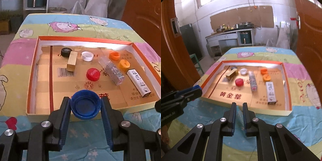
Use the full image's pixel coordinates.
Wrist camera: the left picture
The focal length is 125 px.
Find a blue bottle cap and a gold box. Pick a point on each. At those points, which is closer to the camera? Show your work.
Blue bottle cap: at (85, 105), depth ≈ 12.5 cm
Gold box: at (71, 61), depth ≈ 27.1 cm
Comparison: 12.5 < 27.1
Answer: blue bottle cap
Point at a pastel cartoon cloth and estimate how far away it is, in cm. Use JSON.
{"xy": [14, 56], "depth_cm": 28.1}
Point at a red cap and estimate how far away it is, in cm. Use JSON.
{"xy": [93, 73], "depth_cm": 26.6}
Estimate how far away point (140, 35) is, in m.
0.885
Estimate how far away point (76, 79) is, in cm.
26.3
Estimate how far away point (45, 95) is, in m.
0.220
